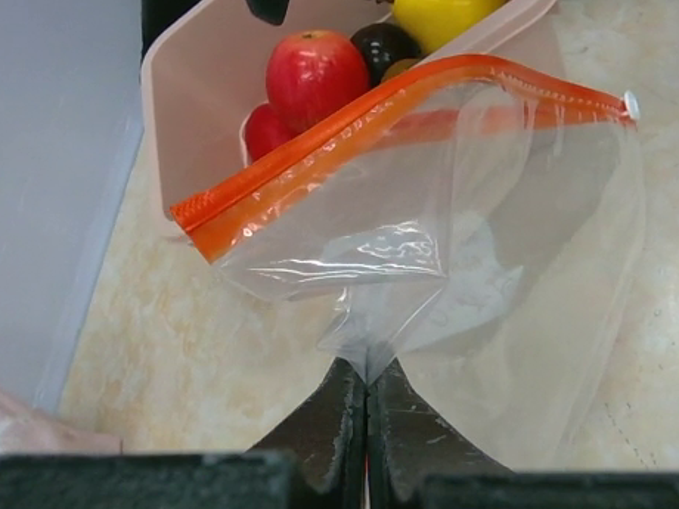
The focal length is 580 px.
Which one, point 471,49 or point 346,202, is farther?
point 471,49

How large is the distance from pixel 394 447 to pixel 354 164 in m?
0.069

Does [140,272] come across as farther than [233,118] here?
Yes

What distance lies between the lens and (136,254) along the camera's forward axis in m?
0.643

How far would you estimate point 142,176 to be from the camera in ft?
2.287

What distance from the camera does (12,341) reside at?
613mm

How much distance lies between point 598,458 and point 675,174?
185mm

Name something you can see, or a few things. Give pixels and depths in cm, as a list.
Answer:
- orange zipper (387, 112): 13.5 cm
- yellow pear (449, 6): 42.0 cm
- red apple (315, 77): 42.3 cm

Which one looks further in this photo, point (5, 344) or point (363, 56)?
point (5, 344)

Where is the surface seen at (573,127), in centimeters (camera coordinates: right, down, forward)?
(9.5, -5.1, 23.1)

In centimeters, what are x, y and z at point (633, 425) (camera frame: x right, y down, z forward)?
(16.8, 9.7, 31.5)

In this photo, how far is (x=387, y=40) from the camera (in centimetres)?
45.3

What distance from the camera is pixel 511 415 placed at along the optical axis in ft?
1.093

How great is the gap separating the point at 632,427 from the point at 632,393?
20 millimetres

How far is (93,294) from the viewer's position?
0.659 metres

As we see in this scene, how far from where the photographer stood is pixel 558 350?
0.334m

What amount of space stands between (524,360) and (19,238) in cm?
54.9

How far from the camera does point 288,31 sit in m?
0.499
